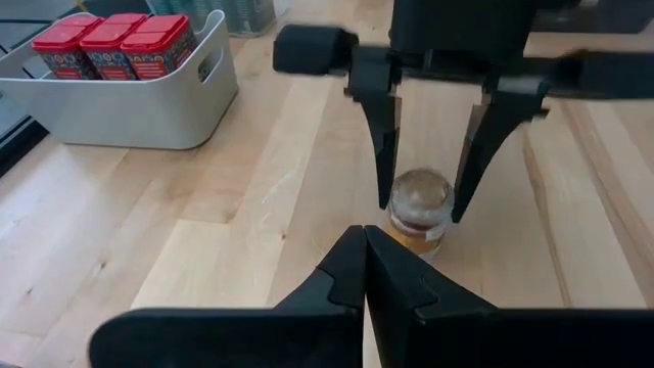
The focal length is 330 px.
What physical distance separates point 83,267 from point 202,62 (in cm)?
20.5

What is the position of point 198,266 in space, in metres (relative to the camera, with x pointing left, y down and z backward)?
(0.095, 0.057, -0.240)

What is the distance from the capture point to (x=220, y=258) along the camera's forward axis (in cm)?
24.3

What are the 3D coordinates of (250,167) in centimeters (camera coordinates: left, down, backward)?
(7.2, -1.8, -30.1)

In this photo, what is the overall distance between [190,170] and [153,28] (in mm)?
144

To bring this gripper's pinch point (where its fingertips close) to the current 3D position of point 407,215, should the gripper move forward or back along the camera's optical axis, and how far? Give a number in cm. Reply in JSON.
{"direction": "forward", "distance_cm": 8.5}

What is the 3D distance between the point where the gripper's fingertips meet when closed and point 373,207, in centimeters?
15.4

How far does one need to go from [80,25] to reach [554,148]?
471mm

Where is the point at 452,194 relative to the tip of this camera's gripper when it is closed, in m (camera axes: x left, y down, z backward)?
(-0.062, -0.015, -0.085)

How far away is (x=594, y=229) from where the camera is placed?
0.234m

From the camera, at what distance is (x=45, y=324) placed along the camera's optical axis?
22.1 cm

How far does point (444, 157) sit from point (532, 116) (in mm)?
132

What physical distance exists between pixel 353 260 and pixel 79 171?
34.6cm

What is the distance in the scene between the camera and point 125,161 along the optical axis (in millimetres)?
321

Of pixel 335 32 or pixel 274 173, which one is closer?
pixel 335 32

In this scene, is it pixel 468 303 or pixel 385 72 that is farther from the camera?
pixel 385 72

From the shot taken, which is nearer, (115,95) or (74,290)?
(74,290)

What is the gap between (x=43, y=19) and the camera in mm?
2808

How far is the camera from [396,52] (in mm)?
173

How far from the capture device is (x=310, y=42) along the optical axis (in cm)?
17.3

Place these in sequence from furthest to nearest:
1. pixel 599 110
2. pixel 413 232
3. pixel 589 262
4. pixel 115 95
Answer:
pixel 599 110 → pixel 115 95 → pixel 589 262 → pixel 413 232

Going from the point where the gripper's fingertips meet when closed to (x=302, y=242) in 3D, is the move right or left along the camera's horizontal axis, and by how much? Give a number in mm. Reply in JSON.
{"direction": "left", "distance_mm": 30}

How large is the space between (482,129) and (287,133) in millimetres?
200

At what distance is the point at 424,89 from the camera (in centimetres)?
35.8

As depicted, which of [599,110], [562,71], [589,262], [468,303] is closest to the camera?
[468,303]

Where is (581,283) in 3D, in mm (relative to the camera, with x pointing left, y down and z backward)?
(-161, 62, -210)

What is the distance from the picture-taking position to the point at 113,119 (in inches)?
11.69
